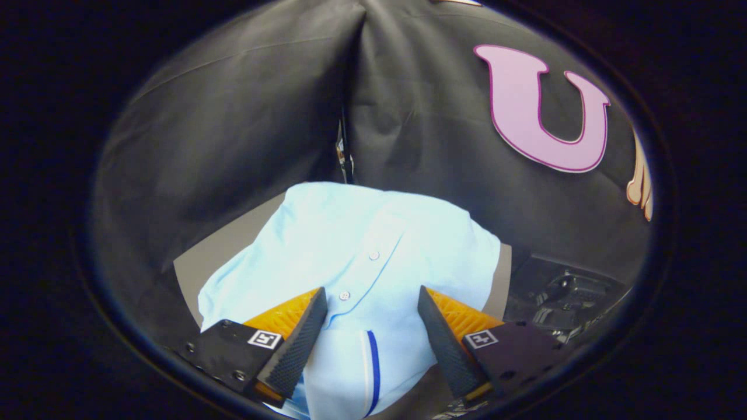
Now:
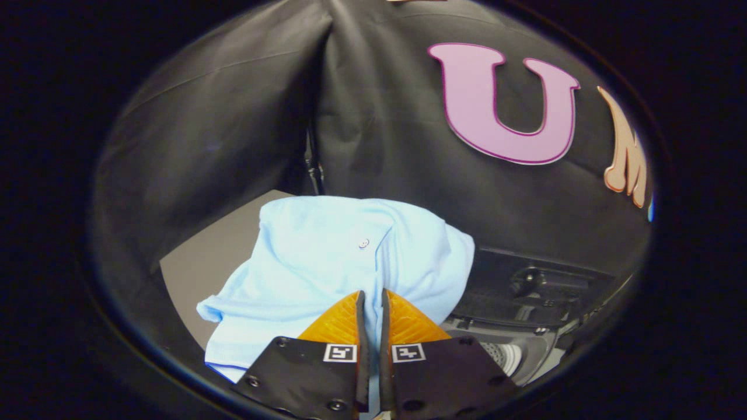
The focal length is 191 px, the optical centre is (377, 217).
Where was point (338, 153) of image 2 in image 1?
[373, 146]
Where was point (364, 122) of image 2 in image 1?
[404, 114]
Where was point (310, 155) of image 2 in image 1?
[342, 145]
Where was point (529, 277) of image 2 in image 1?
[563, 281]
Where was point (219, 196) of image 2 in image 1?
[243, 188]
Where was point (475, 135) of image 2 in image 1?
[519, 138]
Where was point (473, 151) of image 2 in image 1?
[515, 154]
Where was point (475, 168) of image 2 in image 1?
[515, 171]
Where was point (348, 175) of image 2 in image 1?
[383, 169]
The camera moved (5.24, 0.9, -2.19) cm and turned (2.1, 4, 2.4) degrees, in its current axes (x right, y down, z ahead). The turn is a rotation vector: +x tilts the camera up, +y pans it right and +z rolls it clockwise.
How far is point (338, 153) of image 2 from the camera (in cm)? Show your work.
Same point in image 1: (373, 146)
Lens distortion: too large to triangulate
Estimated depth ≈ 45.0 cm
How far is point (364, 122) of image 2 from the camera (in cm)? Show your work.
Same point in image 1: (404, 114)
Lens distortion: too large to triangulate
Estimated depth ≈ 39.2 cm
